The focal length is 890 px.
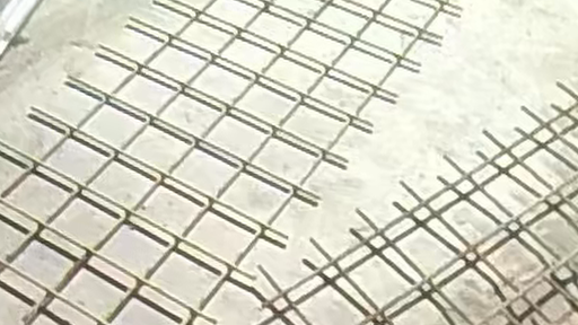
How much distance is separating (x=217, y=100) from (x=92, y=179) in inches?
6.27

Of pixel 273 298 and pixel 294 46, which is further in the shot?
pixel 294 46

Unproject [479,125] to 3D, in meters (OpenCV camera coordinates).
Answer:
(0.185, -0.036, 0.898)

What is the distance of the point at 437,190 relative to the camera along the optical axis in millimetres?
840

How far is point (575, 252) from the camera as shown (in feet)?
2.648

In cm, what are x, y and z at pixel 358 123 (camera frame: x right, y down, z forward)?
(6.8, -3.8, 89.4)

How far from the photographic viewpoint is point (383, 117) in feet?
2.956

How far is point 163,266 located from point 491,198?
308mm

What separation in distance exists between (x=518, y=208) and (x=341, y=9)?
317 mm

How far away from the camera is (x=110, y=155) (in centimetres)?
83.6

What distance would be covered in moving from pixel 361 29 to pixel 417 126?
0.502 ft

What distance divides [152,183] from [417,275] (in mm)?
252

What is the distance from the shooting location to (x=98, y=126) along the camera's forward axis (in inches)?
33.89

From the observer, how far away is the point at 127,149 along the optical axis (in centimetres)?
84.2

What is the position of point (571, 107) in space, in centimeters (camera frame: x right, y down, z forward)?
(27.8, -5.4, 91.7)

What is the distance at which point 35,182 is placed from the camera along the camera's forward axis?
80.9 centimetres

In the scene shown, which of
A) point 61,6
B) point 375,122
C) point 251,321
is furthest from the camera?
point 61,6

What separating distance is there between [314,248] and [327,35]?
0.972ft

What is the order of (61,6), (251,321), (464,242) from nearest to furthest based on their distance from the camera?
(251,321)
(464,242)
(61,6)

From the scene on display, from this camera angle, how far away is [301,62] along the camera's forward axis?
3.099 ft

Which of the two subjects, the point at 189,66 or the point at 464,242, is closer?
the point at 464,242

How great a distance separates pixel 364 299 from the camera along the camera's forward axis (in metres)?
0.746

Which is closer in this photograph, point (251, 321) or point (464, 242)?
point (251, 321)
